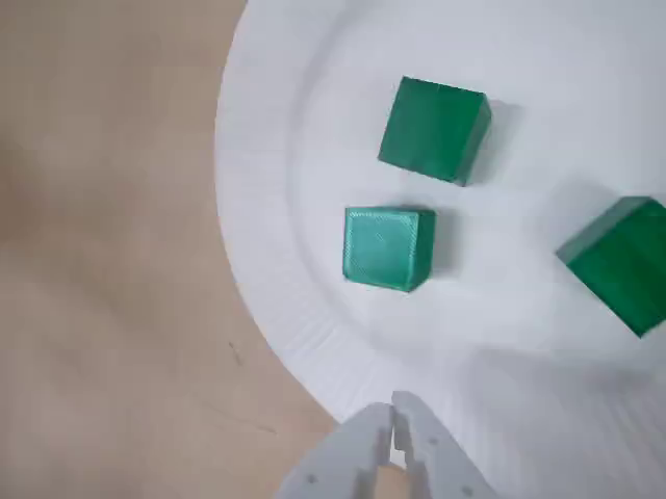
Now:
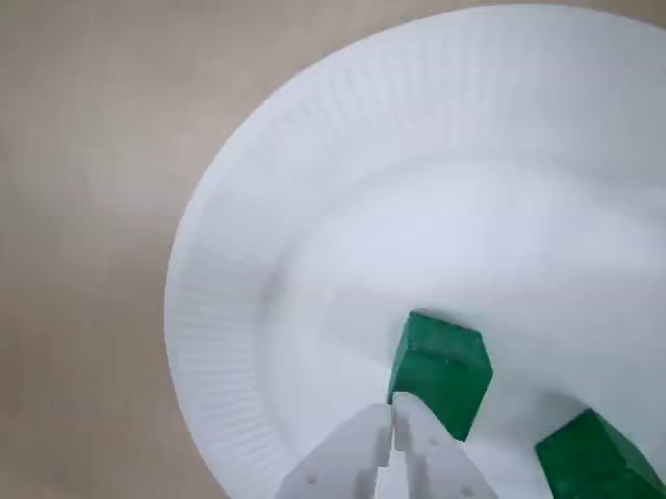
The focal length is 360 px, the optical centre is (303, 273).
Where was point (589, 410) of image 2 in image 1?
[627, 197]
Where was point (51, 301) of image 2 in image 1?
[125, 141]
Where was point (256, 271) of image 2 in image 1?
[283, 74]
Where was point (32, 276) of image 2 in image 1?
[115, 120]
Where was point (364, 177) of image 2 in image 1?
out of view
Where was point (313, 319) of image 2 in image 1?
[331, 124]
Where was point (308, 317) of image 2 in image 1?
[326, 122]
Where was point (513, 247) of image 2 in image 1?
[532, 18]
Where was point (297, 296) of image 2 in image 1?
[318, 101]
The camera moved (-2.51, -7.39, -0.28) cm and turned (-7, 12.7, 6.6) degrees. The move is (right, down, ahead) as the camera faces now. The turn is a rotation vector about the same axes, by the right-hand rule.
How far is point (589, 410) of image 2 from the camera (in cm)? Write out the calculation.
In image 1: (627, 197)
Lens distortion: small
Corrected for the turn = (627, 197) rotated by (7, -12.7, -6.6) degrees = (502, 136)
Shift in y = 136 - 410 = -274 px
Pixels from centre = 136 - 273 = -137 px
Depth = (focal length * move down - pixels from centre * move ahead) / shift = (360 * (-7.39) - (-137) * (-0.28)) / (-274) = (-2660.4 - 38.36) / (-274) = -2698.76 / (-274) = 9.8 cm
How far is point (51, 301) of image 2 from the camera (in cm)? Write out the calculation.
In image 1: (125, 141)
Lens distortion: small
Corrected for the turn = (125, 141) rotated by (7, -12.7, -6.6) degrees = (-25, 93)
Shift in y = 93 - 301 = -208 px
Pixels from centre = 93 - 273 = -180 px
Depth = (focal length * move down - pixels from centre * move ahead) / shift = (360 * (-7.39) - (-180) * (-0.28)) / (-208) = (-2660.4 - 50.4) / (-208) = -2710.8 / (-208) = 13.0 cm
